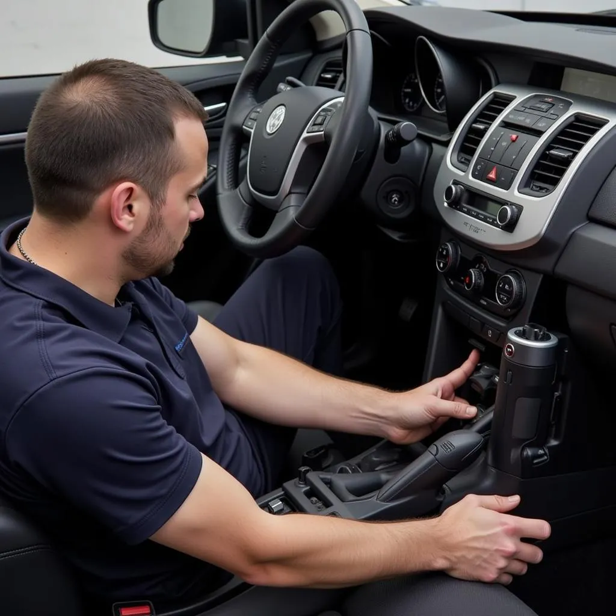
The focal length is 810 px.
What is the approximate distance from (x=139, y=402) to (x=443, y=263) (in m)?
0.76

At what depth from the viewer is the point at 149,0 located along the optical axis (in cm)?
243

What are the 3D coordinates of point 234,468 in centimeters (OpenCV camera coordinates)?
(-13, 27, 138)

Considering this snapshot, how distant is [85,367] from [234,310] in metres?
0.77

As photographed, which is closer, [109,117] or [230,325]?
[109,117]

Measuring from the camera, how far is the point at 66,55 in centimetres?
374

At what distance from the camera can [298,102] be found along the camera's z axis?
5.57 feet

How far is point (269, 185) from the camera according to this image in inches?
66.2

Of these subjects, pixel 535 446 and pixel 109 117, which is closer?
pixel 109 117

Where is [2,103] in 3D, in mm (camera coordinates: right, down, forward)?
(-805, -540, 2146)

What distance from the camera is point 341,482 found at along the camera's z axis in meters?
1.38

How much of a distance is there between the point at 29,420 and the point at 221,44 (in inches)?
65.8

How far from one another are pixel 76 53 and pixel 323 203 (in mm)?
2703

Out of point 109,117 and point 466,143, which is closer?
point 109,117

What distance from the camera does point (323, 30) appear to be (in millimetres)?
2303

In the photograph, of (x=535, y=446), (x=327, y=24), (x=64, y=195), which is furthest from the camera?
(x=327, y=24)

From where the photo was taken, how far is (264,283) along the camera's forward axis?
1716 mm

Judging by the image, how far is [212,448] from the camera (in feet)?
4.39

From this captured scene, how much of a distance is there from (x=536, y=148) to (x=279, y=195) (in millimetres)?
543

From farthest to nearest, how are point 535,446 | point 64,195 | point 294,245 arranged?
point 294,245 > point 535,446 > point 64,195

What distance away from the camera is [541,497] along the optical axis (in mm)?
1382

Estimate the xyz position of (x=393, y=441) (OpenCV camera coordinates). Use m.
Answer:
(0.16, 0.26, 1.55)

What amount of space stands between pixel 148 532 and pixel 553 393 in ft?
2.25
